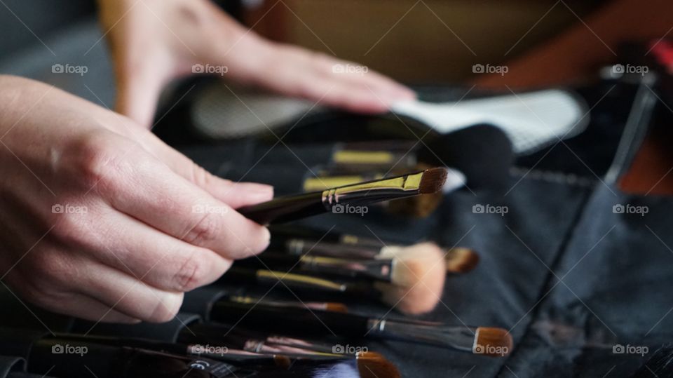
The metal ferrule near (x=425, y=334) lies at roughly 16.3 inches from the camera.
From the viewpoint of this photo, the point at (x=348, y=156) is 21.7 inches away.
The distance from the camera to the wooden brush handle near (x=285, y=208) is 15.6 inches.
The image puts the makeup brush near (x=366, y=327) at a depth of 16.4 inches.
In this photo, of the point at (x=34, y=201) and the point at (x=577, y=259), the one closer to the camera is the point at (x=34, y=201).
